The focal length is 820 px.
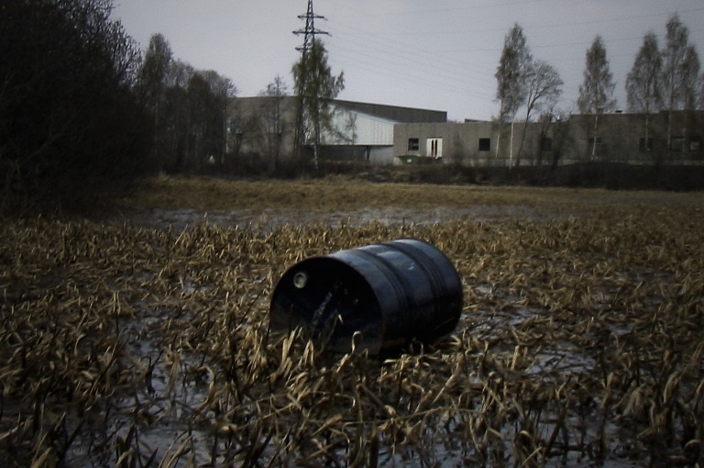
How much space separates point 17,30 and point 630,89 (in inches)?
2081

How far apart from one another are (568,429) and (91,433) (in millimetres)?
2487

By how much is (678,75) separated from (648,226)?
46.4 m

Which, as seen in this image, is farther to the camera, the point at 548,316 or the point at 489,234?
the point at 489,234

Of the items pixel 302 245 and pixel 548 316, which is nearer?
pixel 548 316

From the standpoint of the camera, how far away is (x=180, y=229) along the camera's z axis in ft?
52.7

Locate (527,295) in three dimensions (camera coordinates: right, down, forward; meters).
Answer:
(1.80, 0.62, 8.34)

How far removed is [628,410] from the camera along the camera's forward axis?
4.47 metres

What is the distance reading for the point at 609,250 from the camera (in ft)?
43.4

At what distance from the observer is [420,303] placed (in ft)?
18.3

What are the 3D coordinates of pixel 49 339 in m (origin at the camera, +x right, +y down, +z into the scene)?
(-2.10, 0.73, 5.64)

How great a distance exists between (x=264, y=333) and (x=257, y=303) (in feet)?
5.47

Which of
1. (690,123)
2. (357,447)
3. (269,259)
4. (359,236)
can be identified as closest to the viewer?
(357,447)

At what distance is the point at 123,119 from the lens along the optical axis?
20953 millimetres

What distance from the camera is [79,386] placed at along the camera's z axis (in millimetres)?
4590

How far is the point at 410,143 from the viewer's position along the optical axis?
7238cm

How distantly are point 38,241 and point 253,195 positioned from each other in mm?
16361

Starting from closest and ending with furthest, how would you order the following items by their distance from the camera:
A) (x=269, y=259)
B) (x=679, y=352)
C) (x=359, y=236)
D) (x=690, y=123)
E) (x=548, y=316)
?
(x=679, y=352) < (x=548, y=316) < (x=269, y=259) < (x=359, y=236) < (x=690, y=123)

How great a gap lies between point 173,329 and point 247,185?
95.4 feet

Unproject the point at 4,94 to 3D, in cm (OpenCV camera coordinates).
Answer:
(-711, -286, 1666)

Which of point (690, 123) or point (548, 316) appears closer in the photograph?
point (548, 316)

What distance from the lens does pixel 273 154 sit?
186ft

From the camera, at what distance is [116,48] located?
21.5 meters
